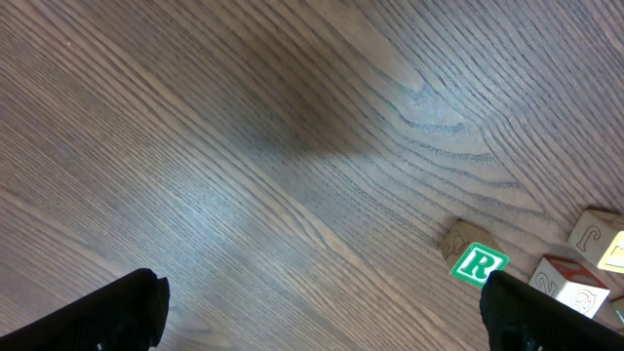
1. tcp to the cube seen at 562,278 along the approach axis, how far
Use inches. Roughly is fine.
4 in
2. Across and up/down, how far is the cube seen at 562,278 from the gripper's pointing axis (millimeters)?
Right by 177 mm, then down by 91 mm
